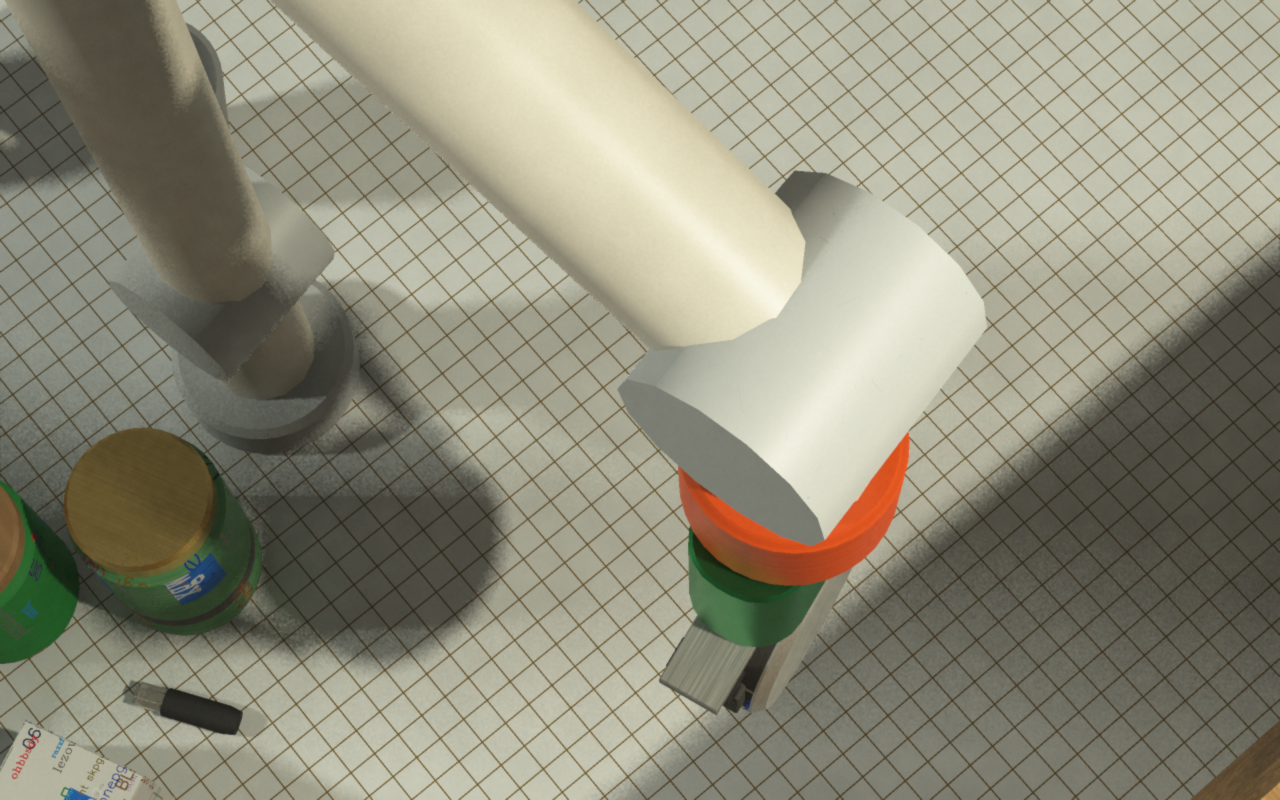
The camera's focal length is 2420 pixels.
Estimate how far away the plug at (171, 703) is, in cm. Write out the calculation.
Actual size ≈ 5.5 cm
Opposite edges: (134, 692), (239, 723)
Size in the image = √((239 - 134)² + (723 - 692)²) = 109 px
Distance from the camera = focal length × actual size / size in the image = 2420 × 5.5 / 109 = 122.1 cm
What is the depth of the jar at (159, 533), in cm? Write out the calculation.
Actual size ≈ 7.1 cm
Opposite edges: (97, 575), (228, 488)
Size in the image = √((228 - 97)² + (575 - 488)²) = 157 px
Distance from the camera = focal length × actual size / size in the image = 2420 × 7.1 / 157 = 109.4 cm
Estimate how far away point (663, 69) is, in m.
1.306
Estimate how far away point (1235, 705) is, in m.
1.203
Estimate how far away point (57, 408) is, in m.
1.250
